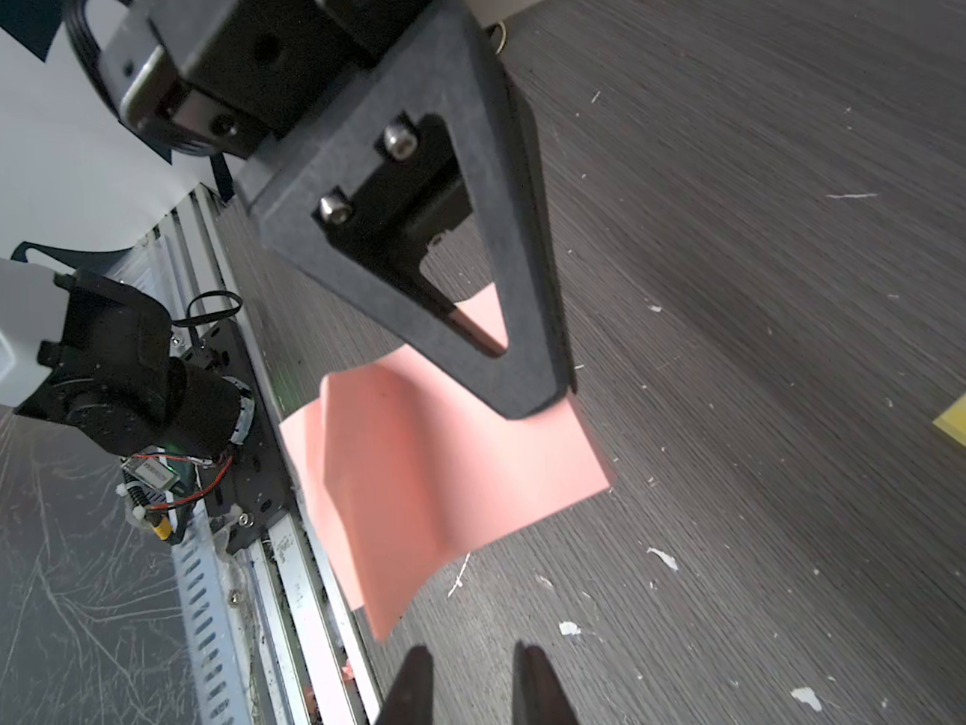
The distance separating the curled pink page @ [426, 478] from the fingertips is 0.044 m.
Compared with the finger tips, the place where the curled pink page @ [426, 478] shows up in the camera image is higher.
